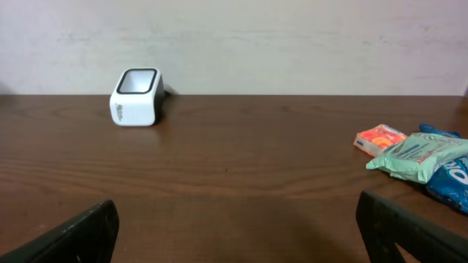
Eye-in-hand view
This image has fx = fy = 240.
Input: From fingertips to the blue packet @ (x=447, y=183), what's the distance?
Output: 35 cm
